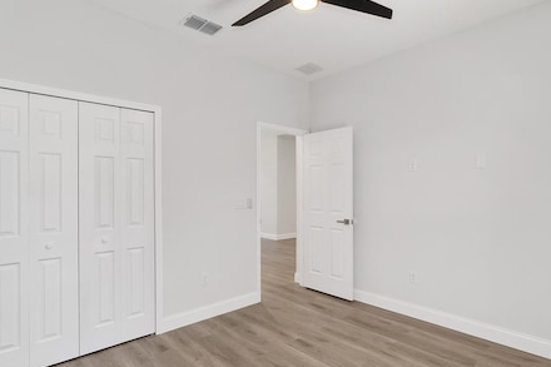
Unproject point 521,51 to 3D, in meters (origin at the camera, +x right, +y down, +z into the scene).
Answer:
(2.18, -1.16, 2.70)

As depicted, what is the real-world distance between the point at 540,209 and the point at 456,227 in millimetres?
711

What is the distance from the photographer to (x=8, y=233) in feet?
8.15

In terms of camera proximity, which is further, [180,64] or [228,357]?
[180,64]

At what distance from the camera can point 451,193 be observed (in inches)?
123

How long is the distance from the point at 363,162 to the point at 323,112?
983mm

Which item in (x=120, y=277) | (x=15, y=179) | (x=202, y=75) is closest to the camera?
(x=15, y=179)

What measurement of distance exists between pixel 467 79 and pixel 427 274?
2.04 metres

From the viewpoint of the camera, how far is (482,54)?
2.94 metres

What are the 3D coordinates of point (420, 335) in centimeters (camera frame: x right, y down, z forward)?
(141, 147, 298)

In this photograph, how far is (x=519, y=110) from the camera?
2700 millimetres

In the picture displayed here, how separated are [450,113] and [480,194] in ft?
2.87

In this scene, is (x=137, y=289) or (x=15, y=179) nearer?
(x=15, y=179)

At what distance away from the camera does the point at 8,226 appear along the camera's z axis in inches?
97.9

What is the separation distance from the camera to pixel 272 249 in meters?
7.25

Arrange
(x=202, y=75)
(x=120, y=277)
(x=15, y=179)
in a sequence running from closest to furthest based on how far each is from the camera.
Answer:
(x=15, y=179), (x=120, y=277), (x=202, y=75)

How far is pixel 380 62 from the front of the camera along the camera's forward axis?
149 inches

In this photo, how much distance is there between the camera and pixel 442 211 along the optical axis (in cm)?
320

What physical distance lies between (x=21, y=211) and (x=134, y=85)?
139 centimetres

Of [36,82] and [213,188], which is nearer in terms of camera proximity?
[36,82]

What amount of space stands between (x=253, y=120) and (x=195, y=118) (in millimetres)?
762

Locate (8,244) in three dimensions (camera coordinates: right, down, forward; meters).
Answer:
(-1.97, 0.46, 2.48)

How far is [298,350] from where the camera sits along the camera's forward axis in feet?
9.03
